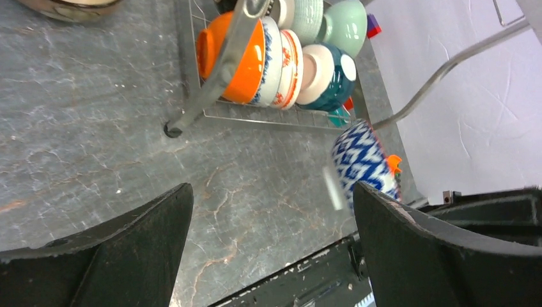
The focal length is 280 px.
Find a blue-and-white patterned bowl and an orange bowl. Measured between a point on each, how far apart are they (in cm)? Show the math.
Blue-and-white patterned bowl: pixel (271, 75), depth: about 33.3 cm
Orange bowl: pixel (241, 89), depth: about 33.1 cm
Gap in the image plane: about 4.0 cm
Depth gap = 33.3 - 33.1 = 0.2 cm
Straight-line distance = sqrt(gap in the image plane^2 + depth gap^2) = sqrt(4.0^2 + 0.2^2) = 4.0 cm
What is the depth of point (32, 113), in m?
0.281
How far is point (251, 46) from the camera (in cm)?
30.5
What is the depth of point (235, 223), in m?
0.394
